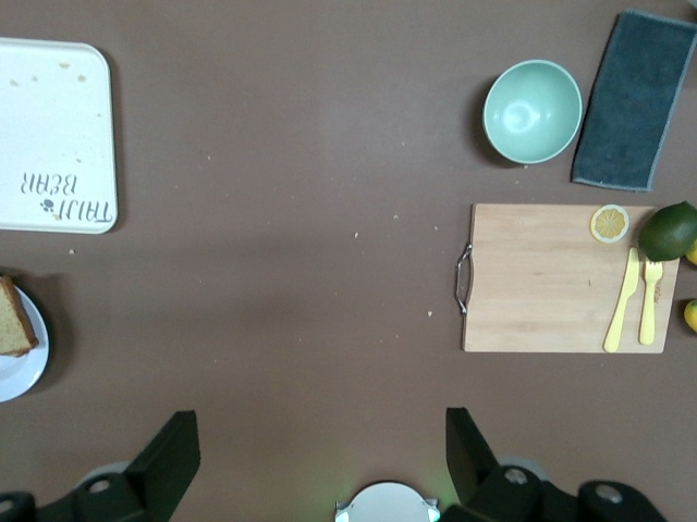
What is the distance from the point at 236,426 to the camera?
71.1cm

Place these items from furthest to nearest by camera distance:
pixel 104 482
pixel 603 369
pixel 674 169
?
1. pixel 603 369
2. pixel 674 169
3. pixel 104 482

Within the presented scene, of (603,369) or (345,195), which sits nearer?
(345,195)

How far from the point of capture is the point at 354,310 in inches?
26.47

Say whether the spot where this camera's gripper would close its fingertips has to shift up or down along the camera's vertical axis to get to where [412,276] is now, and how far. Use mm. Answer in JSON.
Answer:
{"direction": "up", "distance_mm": 38}

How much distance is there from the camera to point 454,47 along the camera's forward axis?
59.5 cm

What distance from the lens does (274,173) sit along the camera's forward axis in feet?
2.062

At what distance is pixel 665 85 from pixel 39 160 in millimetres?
925

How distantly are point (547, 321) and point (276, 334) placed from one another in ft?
1.421

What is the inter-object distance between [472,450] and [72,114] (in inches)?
27.95

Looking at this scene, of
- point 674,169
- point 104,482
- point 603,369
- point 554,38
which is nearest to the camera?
point 104,482

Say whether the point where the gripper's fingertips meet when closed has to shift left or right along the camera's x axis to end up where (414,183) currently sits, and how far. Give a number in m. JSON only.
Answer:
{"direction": "right", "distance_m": 0.106}

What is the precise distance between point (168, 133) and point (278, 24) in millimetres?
222

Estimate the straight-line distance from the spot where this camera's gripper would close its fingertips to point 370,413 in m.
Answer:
0.580

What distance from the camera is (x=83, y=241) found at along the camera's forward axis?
64.7 centimetres

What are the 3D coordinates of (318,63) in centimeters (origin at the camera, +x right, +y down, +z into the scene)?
(-4.6, -28.4, 59.8)

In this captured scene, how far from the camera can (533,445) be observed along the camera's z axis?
720 millimetres

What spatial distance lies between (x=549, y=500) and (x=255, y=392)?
654mm

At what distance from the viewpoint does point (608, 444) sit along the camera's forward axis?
2.363ft

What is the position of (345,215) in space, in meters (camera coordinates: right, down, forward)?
(-0.008, -0.071, 0.642)

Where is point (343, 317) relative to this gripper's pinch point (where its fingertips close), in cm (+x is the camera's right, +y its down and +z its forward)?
(-0.1, 2.7, 51.0)

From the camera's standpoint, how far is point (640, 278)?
65.4cm

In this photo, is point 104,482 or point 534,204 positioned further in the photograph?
point 534,204

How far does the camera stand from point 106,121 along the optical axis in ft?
1.993

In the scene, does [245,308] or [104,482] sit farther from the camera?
[245,308]

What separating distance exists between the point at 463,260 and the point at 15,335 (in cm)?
68.4

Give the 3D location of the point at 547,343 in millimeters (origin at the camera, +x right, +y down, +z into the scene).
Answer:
(315, 130, 674)
